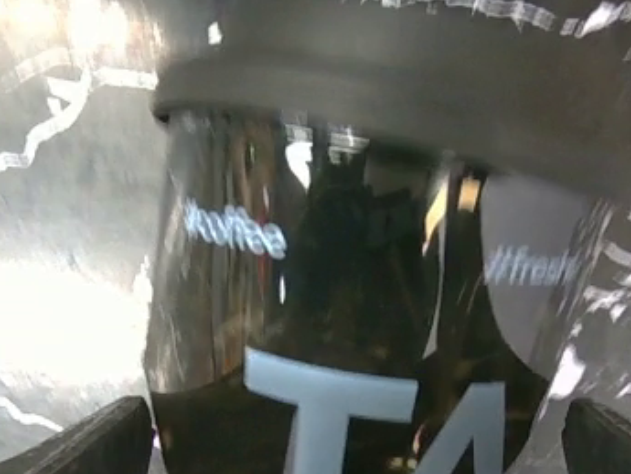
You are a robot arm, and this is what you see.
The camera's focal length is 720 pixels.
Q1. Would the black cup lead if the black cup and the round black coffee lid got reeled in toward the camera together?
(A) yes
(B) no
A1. A

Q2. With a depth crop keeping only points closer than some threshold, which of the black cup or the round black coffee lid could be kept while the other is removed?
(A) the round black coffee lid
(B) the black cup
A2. B

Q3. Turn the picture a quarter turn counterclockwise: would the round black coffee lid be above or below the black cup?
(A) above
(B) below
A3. A

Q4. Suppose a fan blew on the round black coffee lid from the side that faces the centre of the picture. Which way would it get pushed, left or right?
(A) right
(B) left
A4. A

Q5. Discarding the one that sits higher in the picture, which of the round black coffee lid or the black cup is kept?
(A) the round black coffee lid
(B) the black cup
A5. B

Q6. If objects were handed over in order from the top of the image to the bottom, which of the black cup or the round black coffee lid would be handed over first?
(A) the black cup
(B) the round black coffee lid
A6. B

